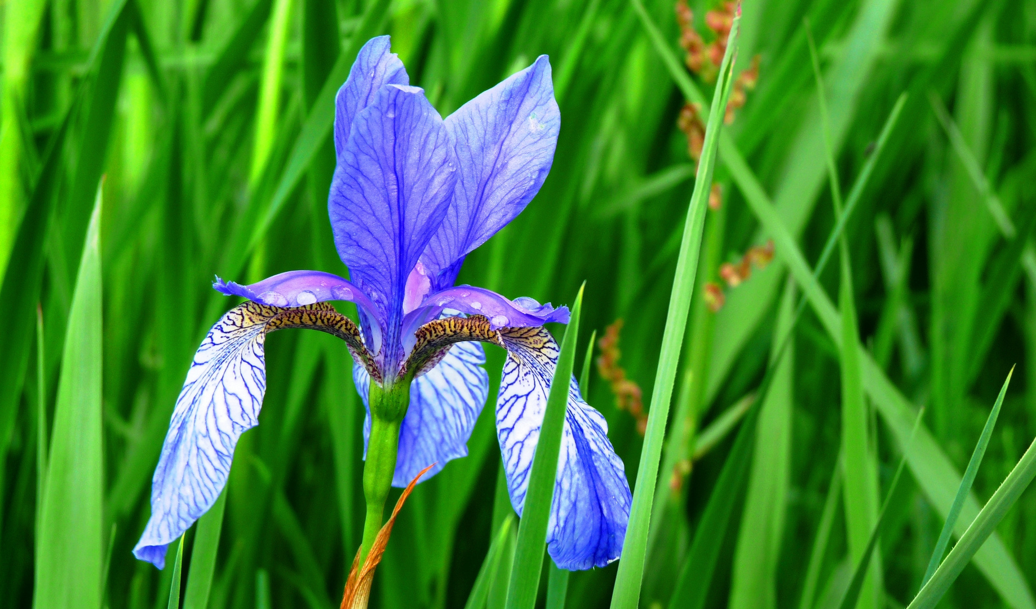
Say the depth of the iris flower at (411,314). Round it.

About 6 inches.

distance from camera to the surface at (223,365)? Round it.

About 6 inches.

what is distance between the long grass leaf at (966,482) and the iris flower at (411,314)
Round it.

About 3 inches.

